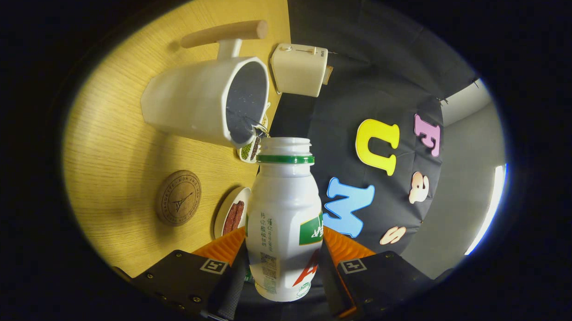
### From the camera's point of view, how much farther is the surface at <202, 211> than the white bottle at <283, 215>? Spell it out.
six inches

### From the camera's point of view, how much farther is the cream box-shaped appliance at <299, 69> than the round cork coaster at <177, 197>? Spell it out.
eight inches

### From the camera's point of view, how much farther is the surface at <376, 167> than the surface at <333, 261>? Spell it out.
twenty-six inches

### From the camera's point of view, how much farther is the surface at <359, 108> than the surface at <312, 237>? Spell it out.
twenty-six inches

